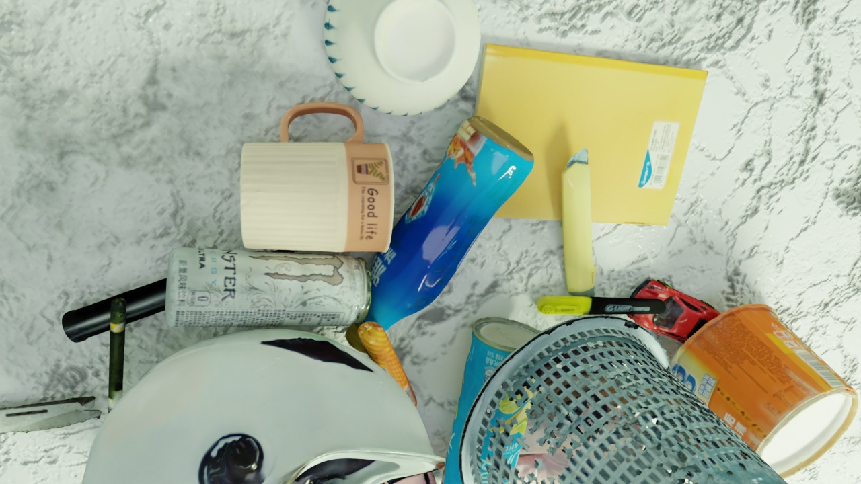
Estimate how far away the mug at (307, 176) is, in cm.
46.5
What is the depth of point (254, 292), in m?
0.45
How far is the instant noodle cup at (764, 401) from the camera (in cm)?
60.6
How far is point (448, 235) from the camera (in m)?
0.47
